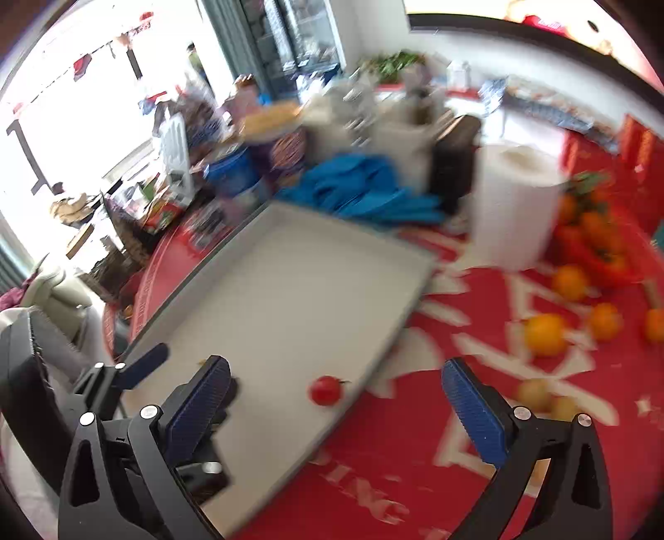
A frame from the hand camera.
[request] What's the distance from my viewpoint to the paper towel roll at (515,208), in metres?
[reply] roughly 0.159 metres
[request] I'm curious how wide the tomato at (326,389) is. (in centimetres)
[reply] roughly 2.4 centimetres
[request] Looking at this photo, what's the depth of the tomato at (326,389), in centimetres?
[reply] roughly 16.2 centimetres
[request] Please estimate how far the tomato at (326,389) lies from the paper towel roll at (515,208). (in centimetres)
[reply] roughly 19.7 centimetres
